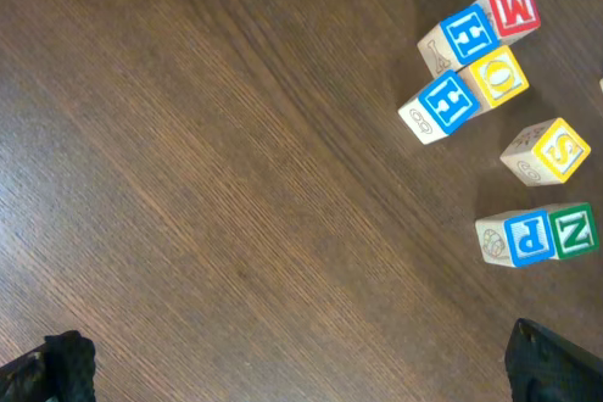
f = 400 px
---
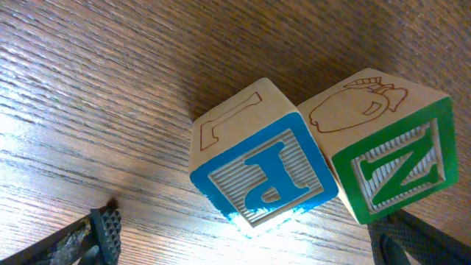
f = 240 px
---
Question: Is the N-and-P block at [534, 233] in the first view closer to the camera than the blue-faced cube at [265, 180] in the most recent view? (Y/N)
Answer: N

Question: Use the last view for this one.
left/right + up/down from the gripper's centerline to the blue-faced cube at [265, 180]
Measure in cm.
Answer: 0.8cm to the right, 3.5cm up

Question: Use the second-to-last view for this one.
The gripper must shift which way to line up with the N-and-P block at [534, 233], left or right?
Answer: right

